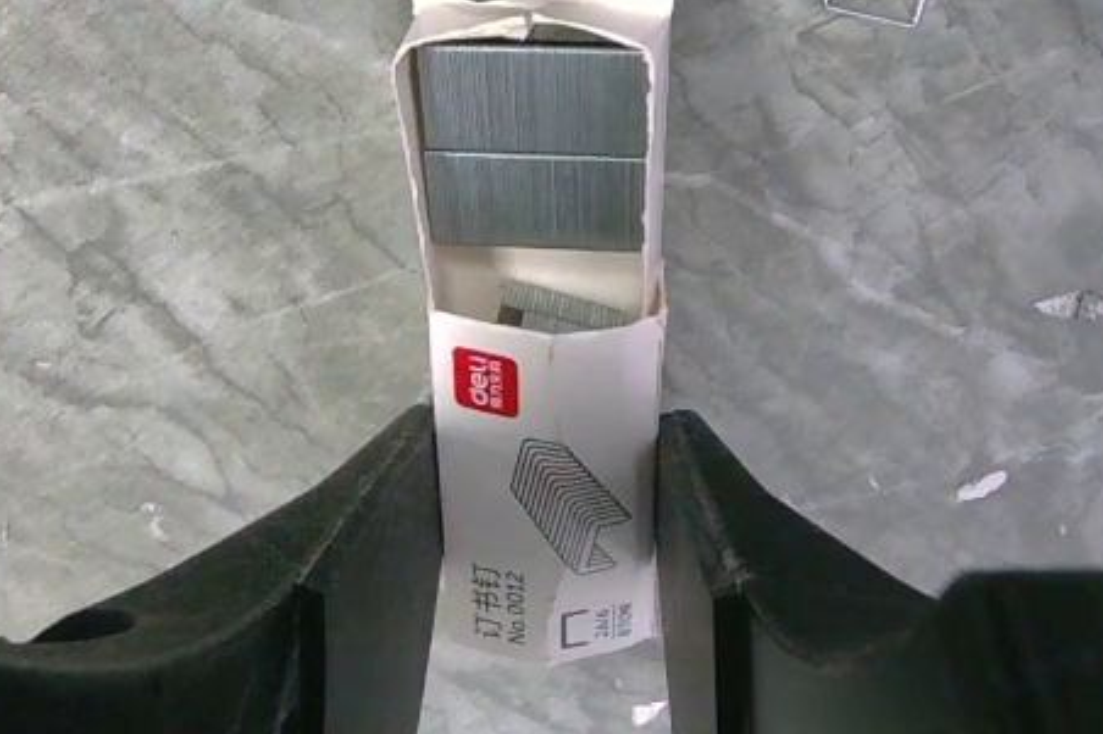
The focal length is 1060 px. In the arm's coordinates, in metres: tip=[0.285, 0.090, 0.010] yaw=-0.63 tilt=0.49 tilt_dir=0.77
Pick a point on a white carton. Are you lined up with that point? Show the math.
White carton: at (547, 398)
Spot straight below the gripper: (551, 435)
Offset right in the picture ≈ -0.002 m
Offset up in the picture ≈ 0.015 m
Picture right, in the arm's axes = (cos(yaw), sin(yaw)) = (cos(-0.63), sin(-0.63)) = (0.808, -0.589)
Picture up, in the arm's axes = (-sin(yaw), cos(yaw)) = (0.589, 0.808)
Move = offset right · picture right + offset up · picture up = -0.002 · (0.808, -0.589) + 0.015 · (0.589, 0.808) = (0.007, 0.013) m
Target = tip + move = (0.285, 0.090) + (0.007, 0.013) = (0.292, 0.103) m
Distance to move = √(0.007² + 0.013²) = 0.015 m
Lined up (within 0.02 m)? 0.015 < 0.02, so yes
